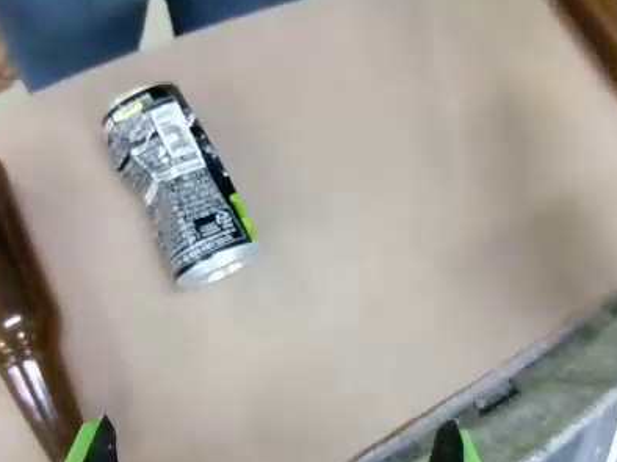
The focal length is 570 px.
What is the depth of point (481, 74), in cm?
38.1
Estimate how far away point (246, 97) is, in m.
0.36
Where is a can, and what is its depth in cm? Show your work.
Pixel: (165, 155)
Edge pixels: (144, 201), (221, 161)
Apparent span = sqrt((221 - 144)^2 + (201 - 161)^2) = 87 px
Actual span: about 4.8 cm
Distance from the camera = focal length * actual span / apparent span = 570 * 4.8 / 87 = 31.4 cm
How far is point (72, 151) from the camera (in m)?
0.35
